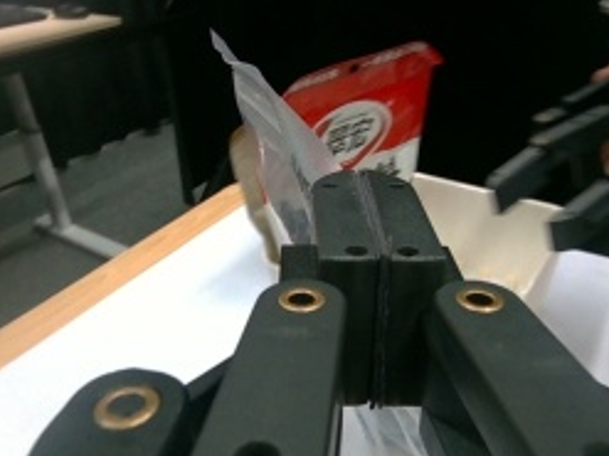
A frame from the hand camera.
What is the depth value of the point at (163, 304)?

I'd say 50.1 cm.

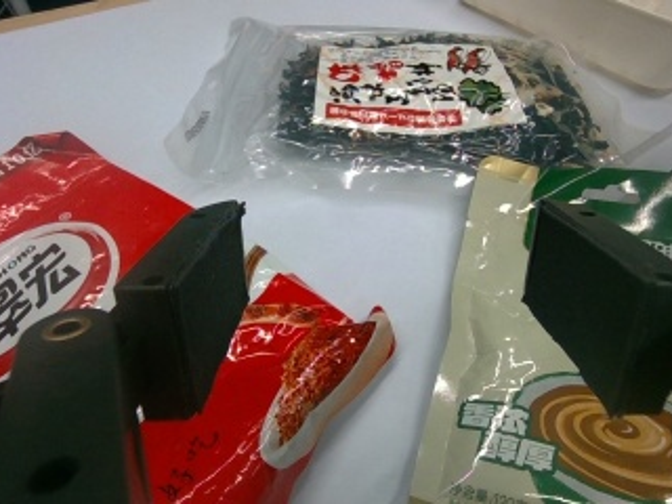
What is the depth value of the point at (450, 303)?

I'd say 19.9 cm.

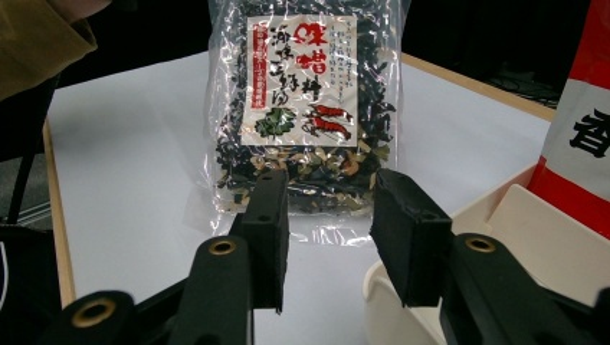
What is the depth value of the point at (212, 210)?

I'd say 29.0 cm.

